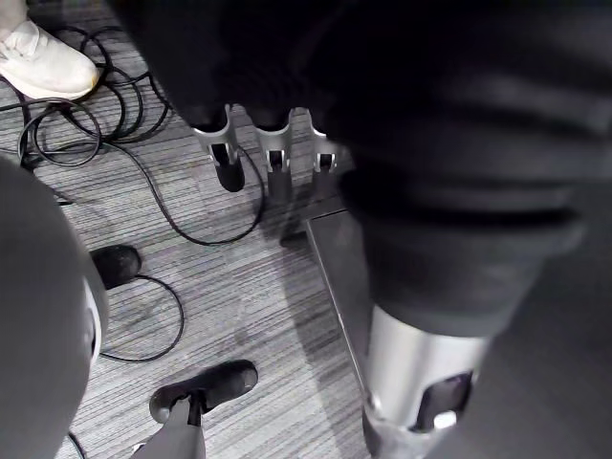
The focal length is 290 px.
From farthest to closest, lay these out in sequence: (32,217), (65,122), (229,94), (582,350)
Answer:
1. (65,122)
2. (32,217)
3. (582,350)
4. (229,94)

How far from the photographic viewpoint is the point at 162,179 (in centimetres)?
53.3

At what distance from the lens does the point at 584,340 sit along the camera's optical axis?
0.145m

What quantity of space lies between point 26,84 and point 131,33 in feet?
1.874

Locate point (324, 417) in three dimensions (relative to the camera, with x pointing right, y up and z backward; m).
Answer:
(0.023, -0.401, -0.656)

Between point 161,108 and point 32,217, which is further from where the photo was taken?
point 161,108

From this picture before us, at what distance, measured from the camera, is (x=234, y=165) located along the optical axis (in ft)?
0.550

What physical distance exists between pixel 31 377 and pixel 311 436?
63.6 cm

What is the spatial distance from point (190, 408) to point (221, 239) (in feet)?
0.973

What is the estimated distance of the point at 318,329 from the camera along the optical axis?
655mm

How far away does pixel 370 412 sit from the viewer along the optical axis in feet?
0.342

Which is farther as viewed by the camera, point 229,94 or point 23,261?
point 23,261

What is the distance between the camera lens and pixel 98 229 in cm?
49.2

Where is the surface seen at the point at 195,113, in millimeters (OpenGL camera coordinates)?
(-45, 48, -110)

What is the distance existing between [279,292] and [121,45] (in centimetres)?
54.3

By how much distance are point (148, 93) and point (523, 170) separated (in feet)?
2.112

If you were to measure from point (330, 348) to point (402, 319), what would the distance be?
649mm

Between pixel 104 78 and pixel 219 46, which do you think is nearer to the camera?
pixel 219 46

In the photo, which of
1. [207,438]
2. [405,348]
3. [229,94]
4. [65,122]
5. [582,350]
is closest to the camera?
[405,348]

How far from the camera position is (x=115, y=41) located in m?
0.507

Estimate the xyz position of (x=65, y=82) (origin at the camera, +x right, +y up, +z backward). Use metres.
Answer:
(-0.396, 0.251, -0.454)

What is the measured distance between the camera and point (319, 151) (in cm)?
17.1

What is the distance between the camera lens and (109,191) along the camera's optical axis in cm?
49.9
